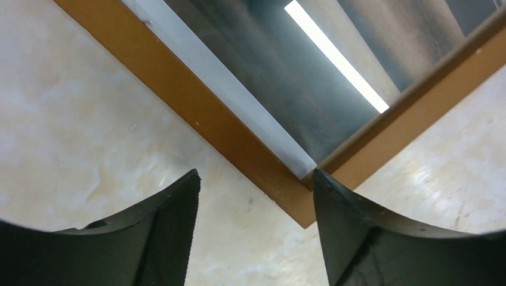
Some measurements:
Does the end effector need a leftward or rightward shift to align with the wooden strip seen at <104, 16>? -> Left, no doubt.
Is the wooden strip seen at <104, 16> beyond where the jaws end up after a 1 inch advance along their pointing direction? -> yes
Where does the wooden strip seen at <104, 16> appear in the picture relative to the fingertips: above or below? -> The wooden strip seen at <104, 16> appears above the fingertips in the picture.
